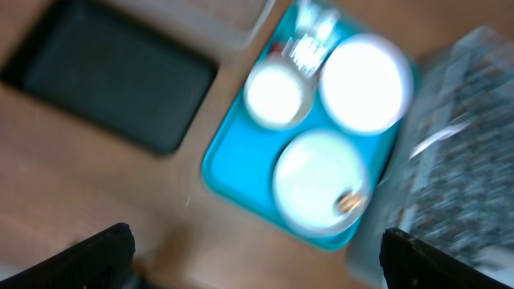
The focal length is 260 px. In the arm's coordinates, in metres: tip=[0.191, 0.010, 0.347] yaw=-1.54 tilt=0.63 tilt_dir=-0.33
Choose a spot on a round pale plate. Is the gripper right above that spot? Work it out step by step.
Round pale plate: at (320, 168)
Spot straight below the gripper: (203, 190)
Gap right in the image ≈ 0.207 m
Gap up in the image ≈ 0.040 m
Image right, in the arm's axes = (cos(yaw), sin(yaw)) = (cos(-1.54), sin(-1.54)) = (0.031, -1.000)
Image up, in the arm's axes = (-sin(yaw), cos(yaw)) = (1.000, 0.031)
Move = gap right × image right + gap up × image up = 0.207 × (0.031, -1.000) + 0.040 × (1.000, 0.031) = (0.046, -0.206) m
Target = tip + move = (0.191, 0.010) + (0.046, -0.206) = (0.237, -0.196) m
Length of the move = √(0.046² + (-0.206)²) = 0.211 m
Lined up (within 0.02 m)? 0.211 ≥ 0.02, so no
